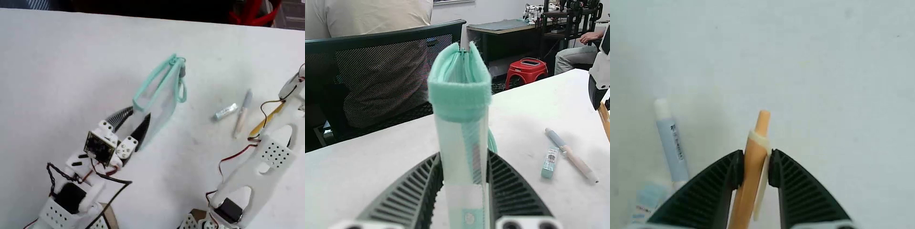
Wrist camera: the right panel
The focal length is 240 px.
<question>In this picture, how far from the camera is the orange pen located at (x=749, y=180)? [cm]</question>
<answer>13.2 cm</answer>
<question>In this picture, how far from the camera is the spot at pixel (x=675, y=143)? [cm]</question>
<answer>17.4 cm</answer>
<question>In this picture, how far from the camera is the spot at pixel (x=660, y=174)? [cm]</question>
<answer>18.4 cm</answer>
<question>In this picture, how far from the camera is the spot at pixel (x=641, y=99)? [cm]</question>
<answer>17.6 cm</answer>
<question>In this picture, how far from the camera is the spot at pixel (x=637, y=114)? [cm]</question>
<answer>17.8 cm</answer>
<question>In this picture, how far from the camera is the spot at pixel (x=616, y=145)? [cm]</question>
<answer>18.2 cm</answer>
